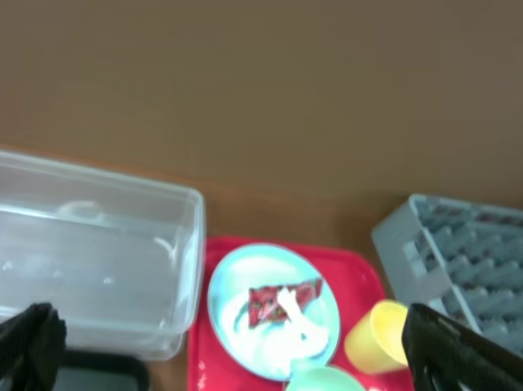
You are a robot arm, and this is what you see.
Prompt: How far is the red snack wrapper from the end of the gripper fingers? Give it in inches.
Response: 14.4 inches

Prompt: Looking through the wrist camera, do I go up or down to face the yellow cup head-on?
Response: down

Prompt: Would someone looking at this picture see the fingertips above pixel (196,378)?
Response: yes

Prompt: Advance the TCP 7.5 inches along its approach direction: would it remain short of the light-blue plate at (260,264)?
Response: yes

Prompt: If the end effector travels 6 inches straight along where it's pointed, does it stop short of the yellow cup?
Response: yes

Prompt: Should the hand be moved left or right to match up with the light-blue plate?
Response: right

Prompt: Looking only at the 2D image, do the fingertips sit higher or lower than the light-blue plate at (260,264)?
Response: lower

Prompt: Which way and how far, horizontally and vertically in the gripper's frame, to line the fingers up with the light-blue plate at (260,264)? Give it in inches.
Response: right: 1.6 inches, down: 9.7 inches

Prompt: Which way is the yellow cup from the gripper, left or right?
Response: right

